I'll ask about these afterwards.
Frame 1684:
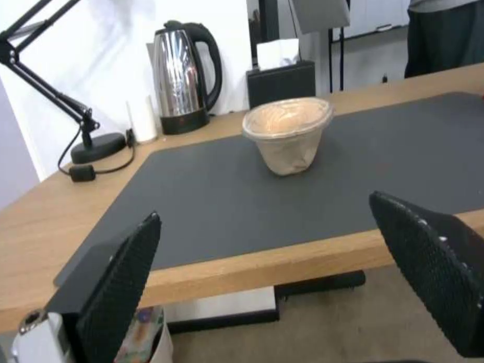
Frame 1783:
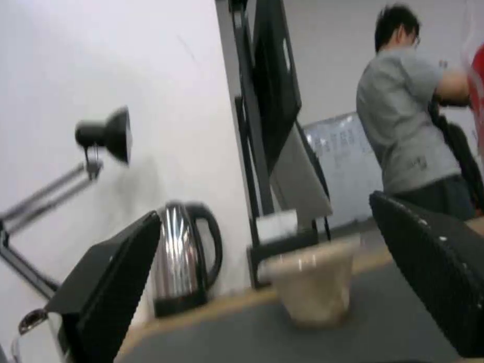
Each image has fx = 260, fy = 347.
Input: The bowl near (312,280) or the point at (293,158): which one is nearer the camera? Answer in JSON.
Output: {"result": "bowl near (312,280)"}
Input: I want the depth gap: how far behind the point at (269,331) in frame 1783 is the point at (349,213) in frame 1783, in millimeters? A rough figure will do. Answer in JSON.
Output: {"result_mm": 2364}
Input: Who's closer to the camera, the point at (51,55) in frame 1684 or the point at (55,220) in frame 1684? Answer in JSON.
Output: {"result": "point at (55,220) in frame 1684"}
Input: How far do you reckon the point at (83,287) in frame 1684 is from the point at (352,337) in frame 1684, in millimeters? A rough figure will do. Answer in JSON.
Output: {"result_mm": 1375}
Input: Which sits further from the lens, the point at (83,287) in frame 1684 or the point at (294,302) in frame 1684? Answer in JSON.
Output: {"result": "point at (294,302) in frame 1684"}
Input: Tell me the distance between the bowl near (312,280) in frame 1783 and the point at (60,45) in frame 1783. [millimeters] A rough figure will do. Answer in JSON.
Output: {"result_mm": 1080}
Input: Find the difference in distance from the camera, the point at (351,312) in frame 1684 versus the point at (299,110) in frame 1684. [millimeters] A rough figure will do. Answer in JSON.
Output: {"result_mm": 812}
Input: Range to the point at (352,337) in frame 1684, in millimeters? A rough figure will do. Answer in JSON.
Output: {"result_mm": 1201}
